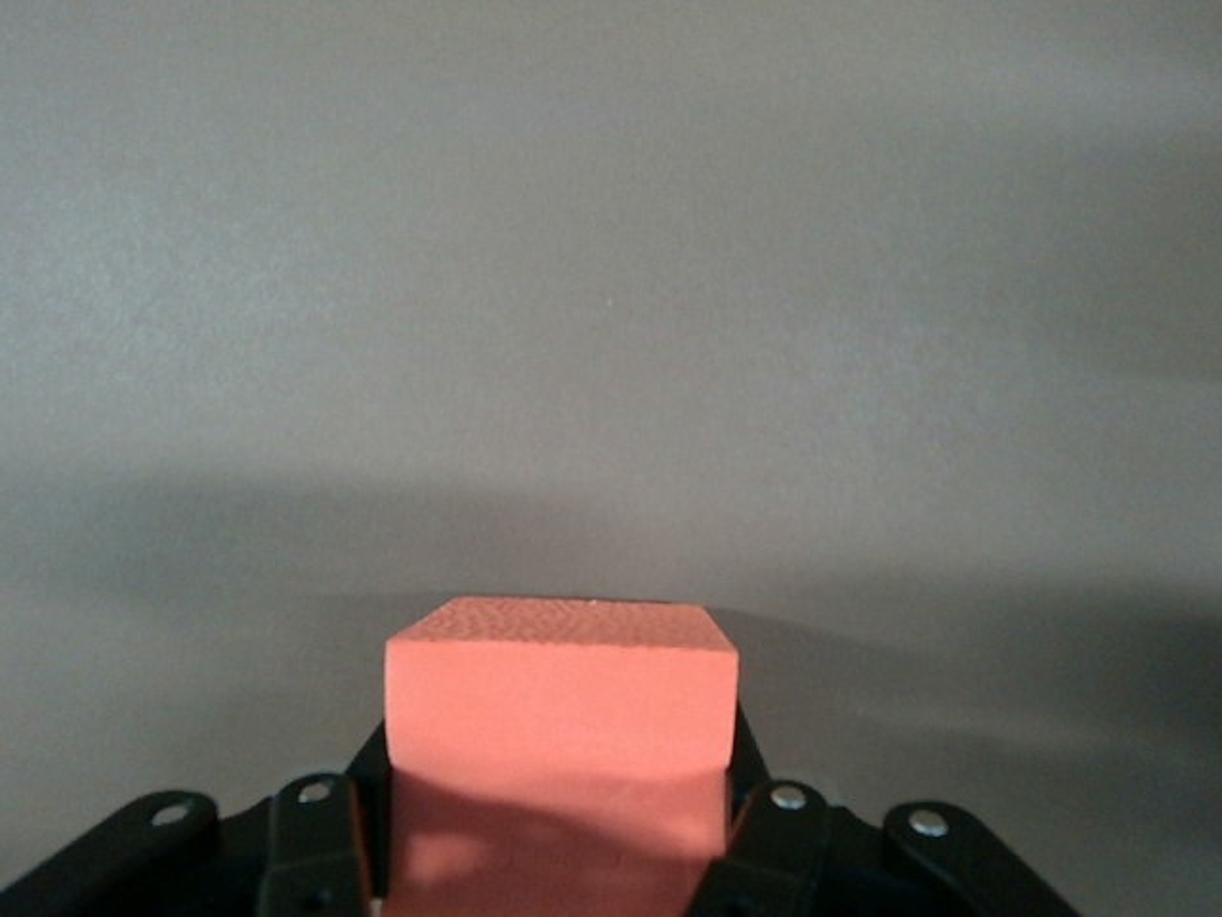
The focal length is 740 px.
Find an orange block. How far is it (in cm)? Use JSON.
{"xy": [562, 730], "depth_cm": 12.4}
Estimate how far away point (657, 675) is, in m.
0.124
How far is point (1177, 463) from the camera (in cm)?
18.6
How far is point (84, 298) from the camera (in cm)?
19.5
